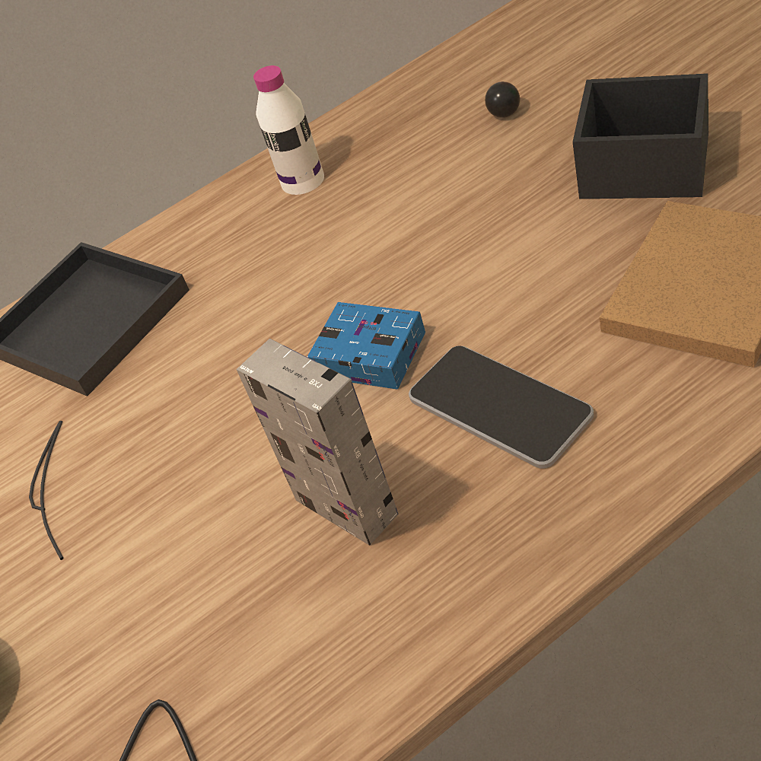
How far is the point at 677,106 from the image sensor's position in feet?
3.812

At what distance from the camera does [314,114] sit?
2.797m

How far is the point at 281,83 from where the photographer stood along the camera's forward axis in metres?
1.187

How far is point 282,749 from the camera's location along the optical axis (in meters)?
0.813

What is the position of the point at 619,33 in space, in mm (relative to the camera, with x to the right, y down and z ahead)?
(288, -417, 1348)

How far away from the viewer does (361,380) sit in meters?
1.040

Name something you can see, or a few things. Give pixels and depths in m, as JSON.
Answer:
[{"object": "tray", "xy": [87, 316], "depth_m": 1.199}, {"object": "phone", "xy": [502, 405], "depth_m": 0.978}]

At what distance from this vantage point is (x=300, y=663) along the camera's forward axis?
0.858 meters

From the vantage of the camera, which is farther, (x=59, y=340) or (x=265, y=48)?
(x=265, y=48)

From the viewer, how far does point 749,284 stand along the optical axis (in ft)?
3.263

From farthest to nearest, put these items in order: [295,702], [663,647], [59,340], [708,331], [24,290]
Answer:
[24,290]
[663,647]
[59,340]
[708,331]
[295,702]

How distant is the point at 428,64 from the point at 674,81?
1.184 feet

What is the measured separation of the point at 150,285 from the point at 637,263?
51.6 cm

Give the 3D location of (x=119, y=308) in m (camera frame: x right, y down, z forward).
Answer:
(-0.278, -0.077, 1.196)

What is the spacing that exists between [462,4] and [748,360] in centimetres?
227.8

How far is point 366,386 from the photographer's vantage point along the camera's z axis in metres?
1.042

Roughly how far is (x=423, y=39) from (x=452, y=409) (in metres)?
2.145

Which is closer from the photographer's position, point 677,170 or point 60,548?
point 60,548
